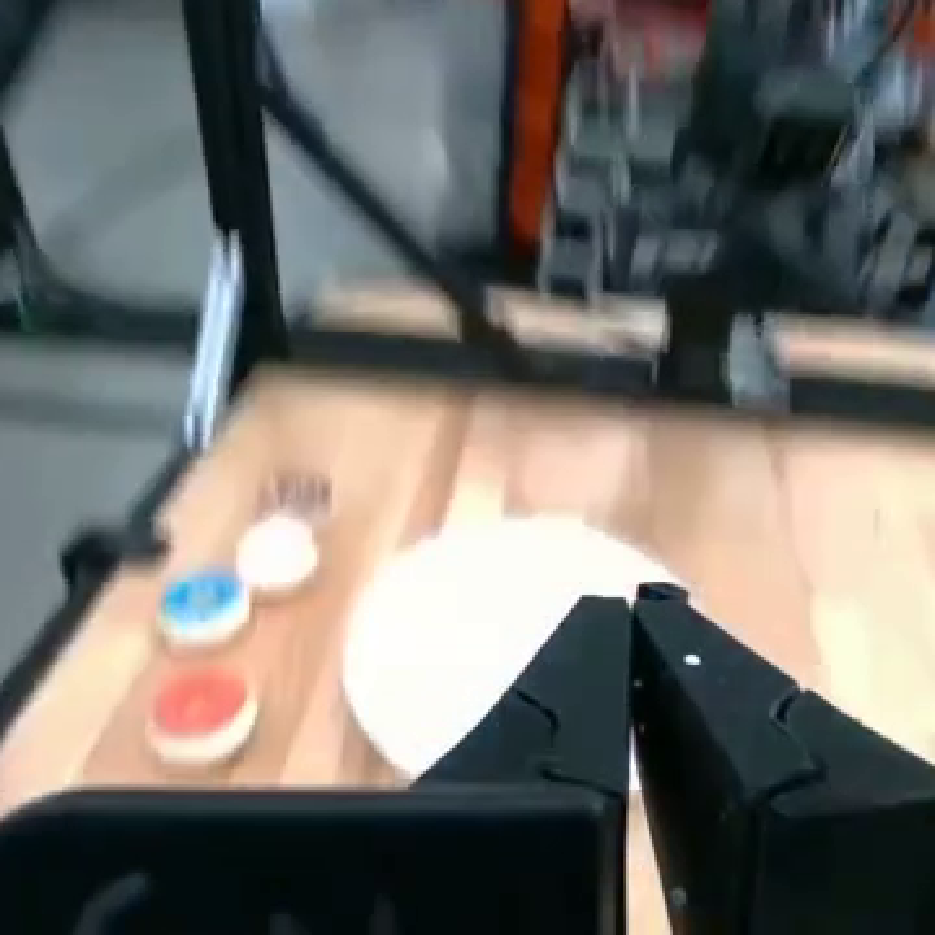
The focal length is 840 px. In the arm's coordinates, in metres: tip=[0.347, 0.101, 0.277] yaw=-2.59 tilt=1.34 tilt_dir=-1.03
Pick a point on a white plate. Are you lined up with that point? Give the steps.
White plate: at (489, 637)
Spot straight below the gripper: below the image
Gap right in the image ≈ -0.029 m
Gap up in the image ≈ 0.252 m
Image right, in the arm's axes = (cos(yaw), sin(yaw)) = (cos(-2.59), sin(-2.59)) = (-0.852, -0.524)
Image up, in the arm's axes = (-sin(yaw), cos(yaw)) = (0.524, -0.852)
Move = gap right * image right + gap up * image up = -0.029 * (-0.852, -0.524) + 0.252 * (0.524, -0.852) = (0.157, -0.200) m
Target = tip + move = (0.347, 0.101) + (0.157, -0.200) = (0.504, -0.099) m
Distance to move = sqrt(0.157^2 + (-0.200)^2) = 0.254 m
Lined up (within 0.02 m)? 0.254 >= 0.02, so no
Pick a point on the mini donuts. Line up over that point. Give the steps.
Mini donuts: at (201, 606)
Spot straight below the gripper: below the image
Gap right in the image ≈ -0.186 m
Gap up in the image ≈ 0.257 m
Image right, in the arm's axes = (cos(yaw), sin(yaw)) = (cos(-2.59), sin(-2.59)) = (-0.852, -0.524)
Image up, in the arm's axes = (-sin(yaw), cos(yaw)) = (0.524, -0.852)
Move = gap right * image right + gap up * image up = -0.186 * (-0.852, -0.524) + 0.257 * (0.524, -0.852) = (0.293, -0.121) m
Target = tip + move = (0.347, 0.101) + (0.293, -0.121) = (0.640, -0.020) m
Distance to move = sqrt(0.293^2 + (-0.121)^2) = 0.317 m
Already lined up (within 0.02 m)? 0.317 >= 0.02, so no
